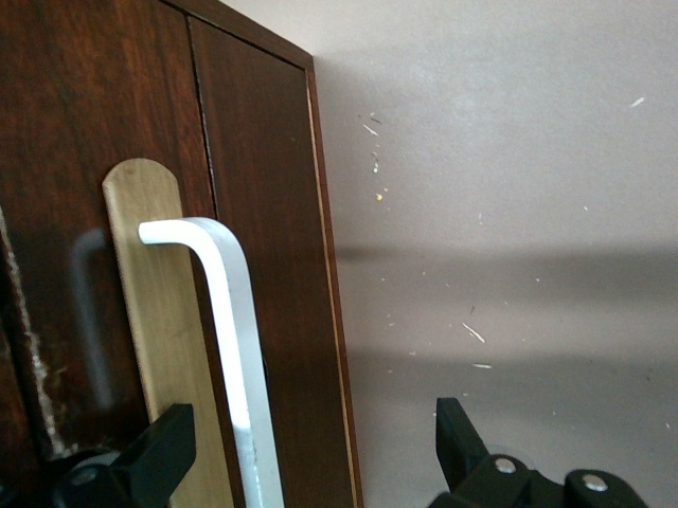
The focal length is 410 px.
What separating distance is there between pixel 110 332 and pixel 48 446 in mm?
33

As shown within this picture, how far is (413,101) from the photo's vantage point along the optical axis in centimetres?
24.4

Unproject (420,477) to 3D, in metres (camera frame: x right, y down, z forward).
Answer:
(0.055, 0.156, 0.290)

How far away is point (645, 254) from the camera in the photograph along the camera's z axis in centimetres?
21.4

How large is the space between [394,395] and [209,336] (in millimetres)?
166

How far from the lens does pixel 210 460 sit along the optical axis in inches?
6.23

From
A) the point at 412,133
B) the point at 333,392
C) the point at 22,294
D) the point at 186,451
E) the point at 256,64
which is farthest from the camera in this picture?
the point at 333,392

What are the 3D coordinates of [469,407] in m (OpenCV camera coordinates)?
(0.083, 0.098, 0.266)

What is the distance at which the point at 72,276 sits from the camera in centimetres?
11.5

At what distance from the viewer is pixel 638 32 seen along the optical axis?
0.649ft

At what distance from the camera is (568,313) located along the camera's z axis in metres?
0.233

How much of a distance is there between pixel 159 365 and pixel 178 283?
29 millimetres

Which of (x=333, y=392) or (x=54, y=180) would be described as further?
(x=333, y=392)

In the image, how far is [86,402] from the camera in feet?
0.386

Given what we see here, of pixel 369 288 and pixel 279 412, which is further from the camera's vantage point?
pixel 369 288

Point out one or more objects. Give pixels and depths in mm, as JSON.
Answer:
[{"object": "handle", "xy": [235, 328], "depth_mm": 128}]

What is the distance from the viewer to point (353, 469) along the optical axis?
29.9 centimetres

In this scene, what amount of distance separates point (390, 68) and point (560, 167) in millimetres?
113
